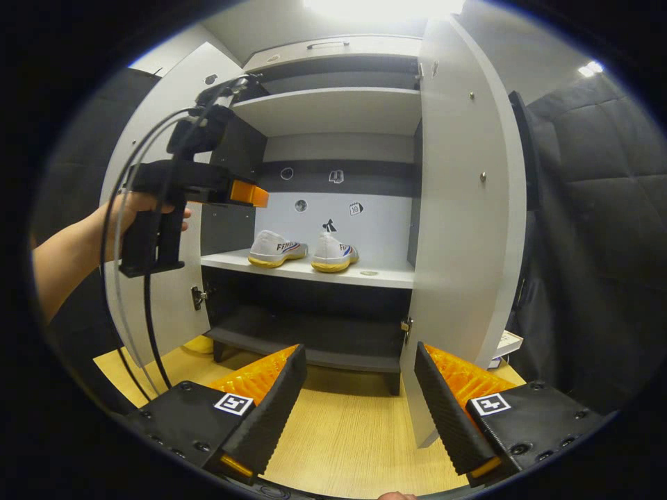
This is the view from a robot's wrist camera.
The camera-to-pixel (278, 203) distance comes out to 66 centimeters.
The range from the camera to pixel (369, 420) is 31 centimeters.
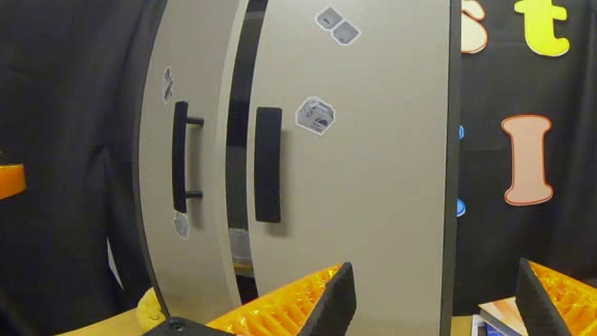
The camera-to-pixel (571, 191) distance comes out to 74 centimeters.
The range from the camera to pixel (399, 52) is 37 centimeters.
